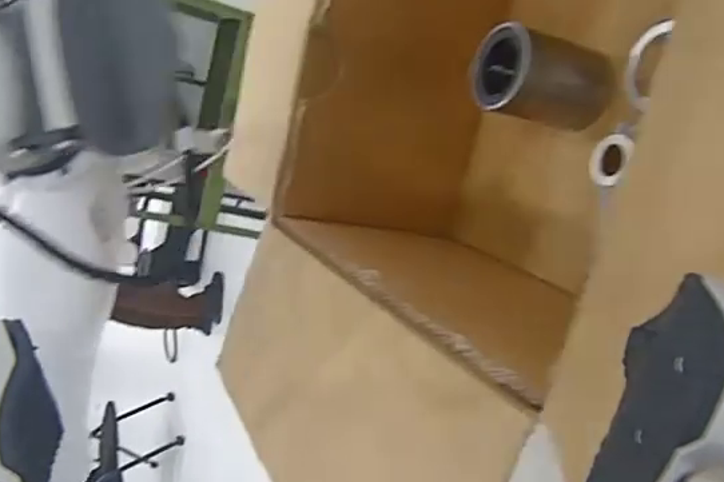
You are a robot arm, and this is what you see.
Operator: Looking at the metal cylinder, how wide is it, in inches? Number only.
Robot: 2.0
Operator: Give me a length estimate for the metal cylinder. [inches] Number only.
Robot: 3.6
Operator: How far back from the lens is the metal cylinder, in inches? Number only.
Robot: 14.3
